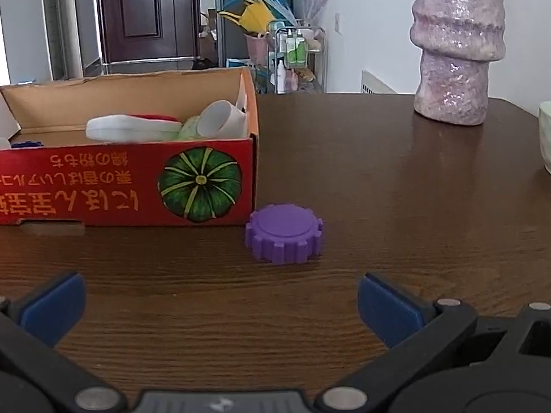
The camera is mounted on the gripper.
the purple cap width (real) (inches):
2.0
the box at column 78, row 179 camera distance (inches):
11.6
measured depth of the vase (inches):
16.8
